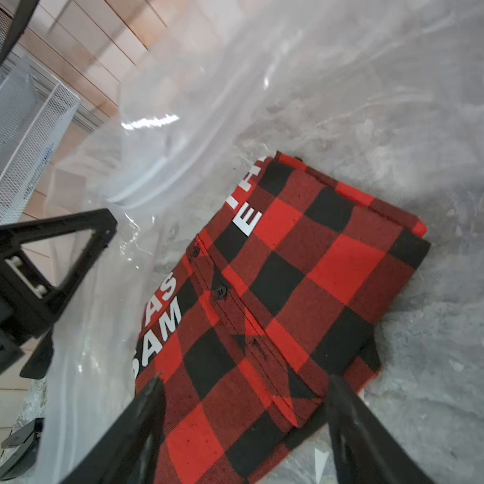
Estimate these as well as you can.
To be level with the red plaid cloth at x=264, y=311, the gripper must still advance 11.0 centimeters.
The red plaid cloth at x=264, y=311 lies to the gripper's right.
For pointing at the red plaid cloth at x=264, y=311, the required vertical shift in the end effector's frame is down.
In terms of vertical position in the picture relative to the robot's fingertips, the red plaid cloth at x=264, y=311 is further up.
